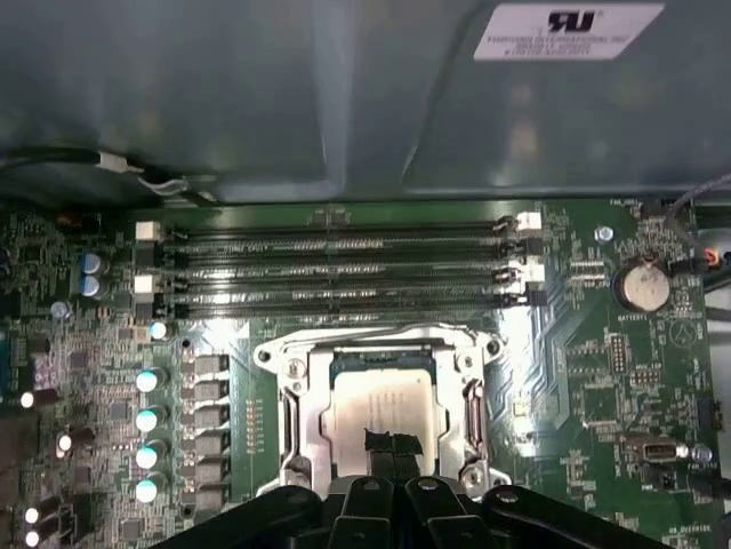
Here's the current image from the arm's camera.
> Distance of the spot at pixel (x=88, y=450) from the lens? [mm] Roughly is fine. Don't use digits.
one hundred eighty-one millimetres
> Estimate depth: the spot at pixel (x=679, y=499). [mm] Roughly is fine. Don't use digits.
one hundred ninety-one millimetres
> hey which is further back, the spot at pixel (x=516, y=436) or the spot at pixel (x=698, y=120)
the spot at pixel (x=516, y=436)
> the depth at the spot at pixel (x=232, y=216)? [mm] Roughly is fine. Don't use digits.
one hundred ninety-two millimetres
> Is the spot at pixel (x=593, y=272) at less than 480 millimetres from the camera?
yes
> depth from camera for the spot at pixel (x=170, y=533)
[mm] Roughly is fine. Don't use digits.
one hundred eighty millimetres
